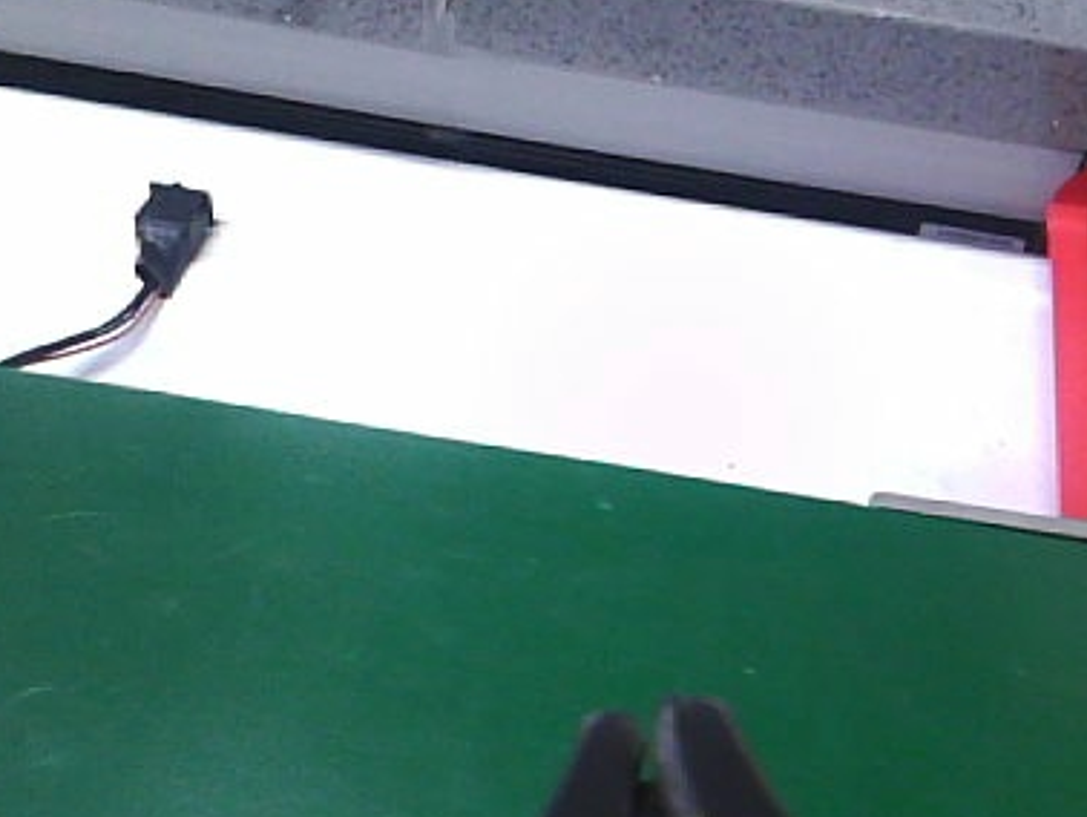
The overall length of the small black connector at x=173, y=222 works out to 35 millimeters.
